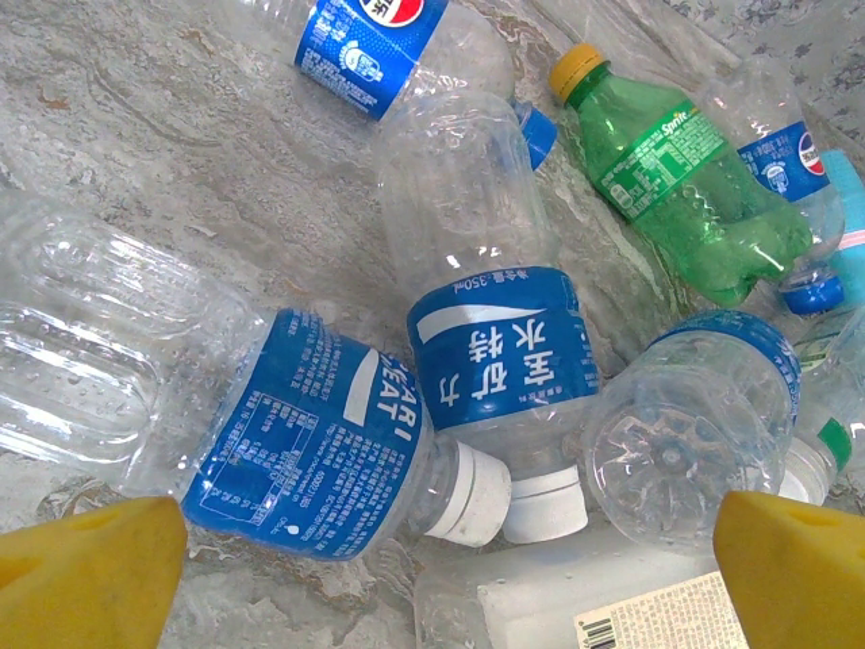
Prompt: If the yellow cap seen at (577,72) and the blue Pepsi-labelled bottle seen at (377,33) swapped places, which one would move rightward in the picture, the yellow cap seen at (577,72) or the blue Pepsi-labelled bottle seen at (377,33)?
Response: the blue Pepsi-labelled bottle

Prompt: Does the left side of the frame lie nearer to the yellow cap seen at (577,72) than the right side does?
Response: no

